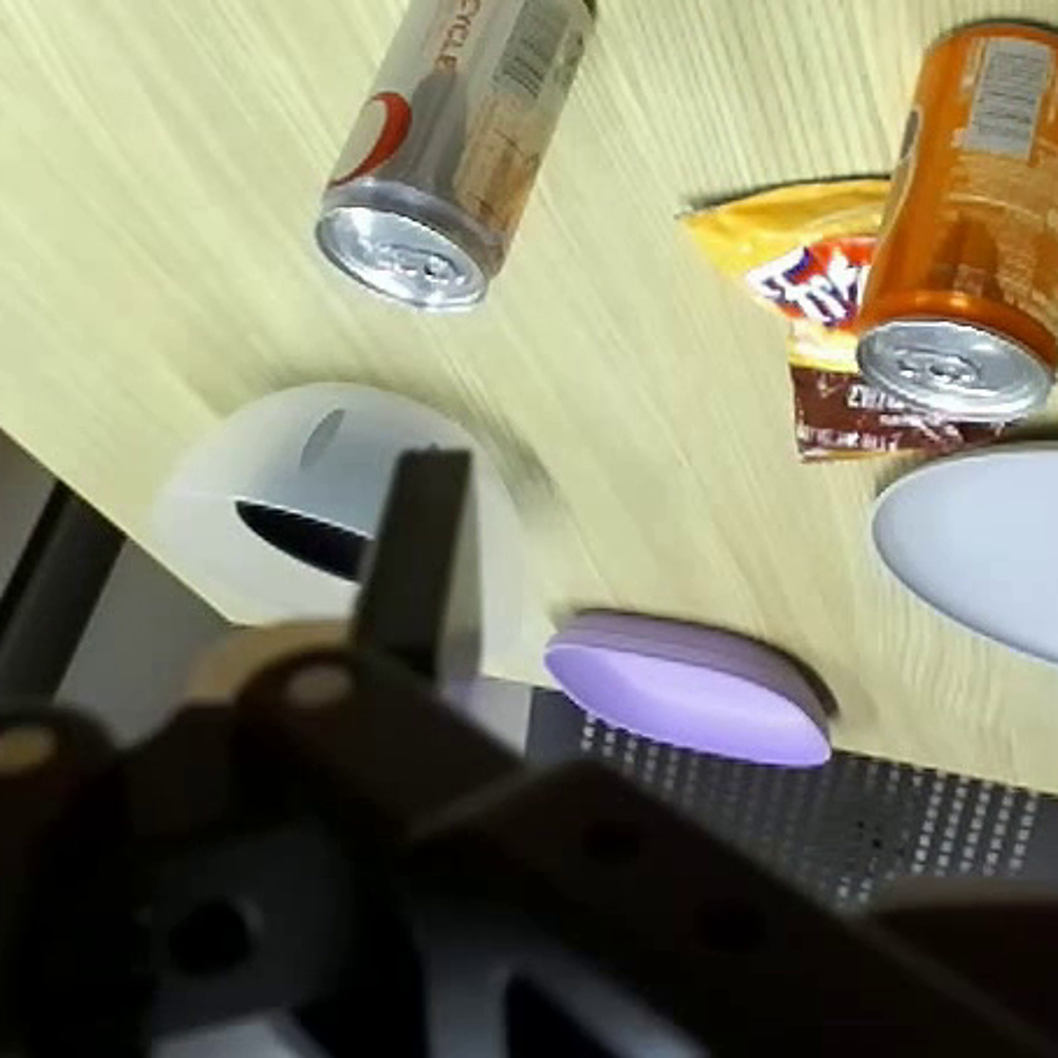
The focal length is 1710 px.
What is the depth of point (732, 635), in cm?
100.1
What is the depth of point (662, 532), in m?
0.88
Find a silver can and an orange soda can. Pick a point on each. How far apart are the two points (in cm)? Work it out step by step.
Silver can: at (469, 94), depth ~ 47.3 cm
Orange soda can: at (965, 304), depth ~ 43.5 cm
Offset in the image plane ~ 14.2 cm
Depth offset = 47.3 - 43.5 = 3.8 cm
Straight-line distance = sqrt(offset in the image plane**2 + depth offset**2) = sqrt(14.2**2 + 3.8**2) = 14.7 cm
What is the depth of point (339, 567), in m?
0.91
